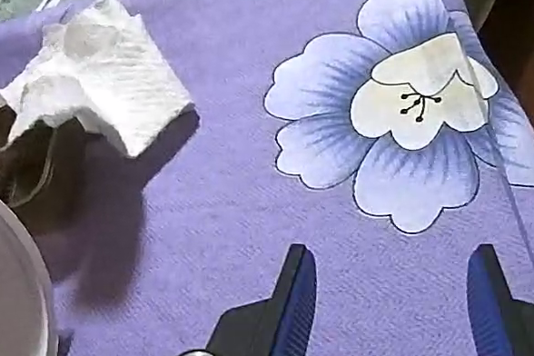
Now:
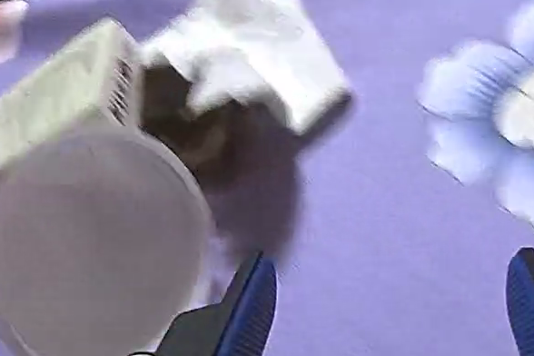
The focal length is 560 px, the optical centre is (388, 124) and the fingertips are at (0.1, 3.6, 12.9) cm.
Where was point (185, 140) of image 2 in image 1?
[29, 182]
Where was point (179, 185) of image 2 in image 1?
[1, 226]
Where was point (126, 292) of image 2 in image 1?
out of view
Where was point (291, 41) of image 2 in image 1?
[133, 64]
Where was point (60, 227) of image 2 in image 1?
out of view
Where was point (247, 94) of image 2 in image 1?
[60, 118]
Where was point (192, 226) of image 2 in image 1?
[24, 269]
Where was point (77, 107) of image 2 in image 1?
out of view
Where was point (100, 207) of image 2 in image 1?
out of view
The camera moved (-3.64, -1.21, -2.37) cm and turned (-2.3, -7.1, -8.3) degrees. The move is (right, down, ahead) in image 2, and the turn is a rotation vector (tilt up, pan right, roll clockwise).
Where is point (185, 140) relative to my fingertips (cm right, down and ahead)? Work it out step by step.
Match in image 1: (29, 182)
Lens distortion: too large to triangulate
Estimated depth ≈ 25.3 cm
Right of the camera ≈ -9.6 cm
Down from the camera ≈ 0.7 cm
Offset = (right, down, depth) − fingertips = (-9.6, 0.7, 25.3) − (0.1, 3.6, 12.9) = (-9.7, -2.9, 12.4) cm
Between the fingers? no
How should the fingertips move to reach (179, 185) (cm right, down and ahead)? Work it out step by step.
Match in image 1: (1, 226)
Lens distortion: too large to triangulate
Estimated depth ≈ 18.4 cm
Right of the camera ≈ -7.3 cm
Down from the camera ≈ 2.1 cm
Offset = (right, down, depth) − fingertips = (-7.3, 2.1, 18.4) − (0.1, 3.6, 12.9) = (-7.4, -1.5, 5.5) cm
Between the fingers? no
